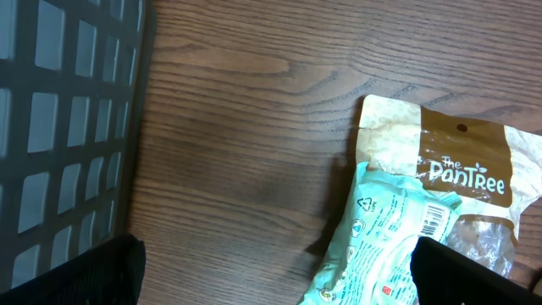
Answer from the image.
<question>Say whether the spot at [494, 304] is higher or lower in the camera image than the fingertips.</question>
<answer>Lower.</answer>
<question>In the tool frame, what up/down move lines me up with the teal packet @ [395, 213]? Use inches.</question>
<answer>1.7 inches down.</answer>
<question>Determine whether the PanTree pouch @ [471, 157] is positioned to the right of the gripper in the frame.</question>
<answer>Yes.</answer>
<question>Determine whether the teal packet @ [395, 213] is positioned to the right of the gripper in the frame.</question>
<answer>Yes.</answer>
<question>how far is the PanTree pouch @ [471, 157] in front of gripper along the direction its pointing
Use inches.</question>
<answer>Approx. 4.1 inches.</answer>
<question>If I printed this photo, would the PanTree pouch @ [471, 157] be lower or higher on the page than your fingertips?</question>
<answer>Higher.</answer>
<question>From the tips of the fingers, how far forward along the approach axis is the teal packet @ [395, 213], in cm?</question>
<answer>Approx. 7.4 centimetres.</answer>
